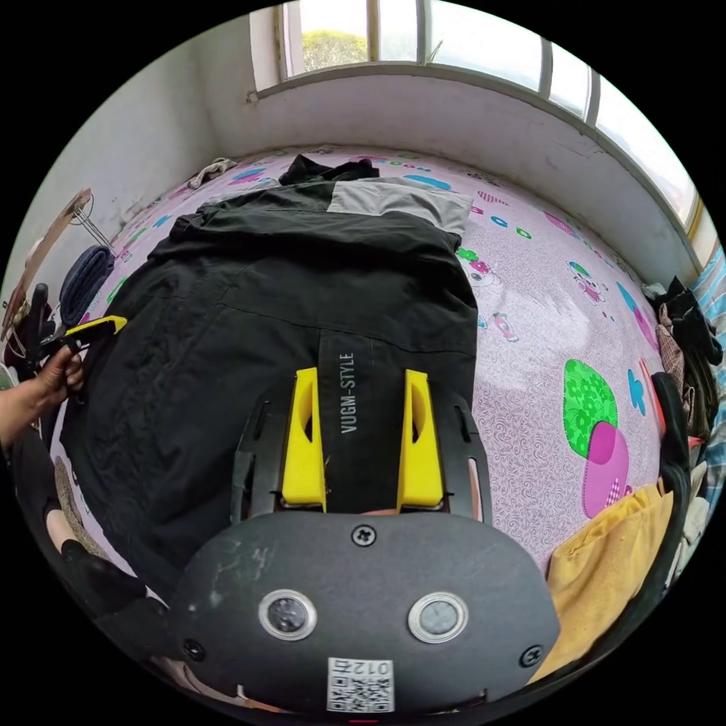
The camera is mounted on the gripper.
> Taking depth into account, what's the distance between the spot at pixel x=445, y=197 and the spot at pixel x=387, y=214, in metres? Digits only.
0.171
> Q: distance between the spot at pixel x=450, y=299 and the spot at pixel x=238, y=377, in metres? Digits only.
0.286
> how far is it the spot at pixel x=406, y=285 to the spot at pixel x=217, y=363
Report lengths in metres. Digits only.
0.270
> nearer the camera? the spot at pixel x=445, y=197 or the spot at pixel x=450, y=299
spot at pixel x=450, y=299
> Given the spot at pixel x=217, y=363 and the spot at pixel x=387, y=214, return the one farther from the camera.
spot at pixel x=387, y=214
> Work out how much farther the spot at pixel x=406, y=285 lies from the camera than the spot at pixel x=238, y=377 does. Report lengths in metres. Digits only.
0.062
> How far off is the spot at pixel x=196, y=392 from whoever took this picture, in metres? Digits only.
0.212
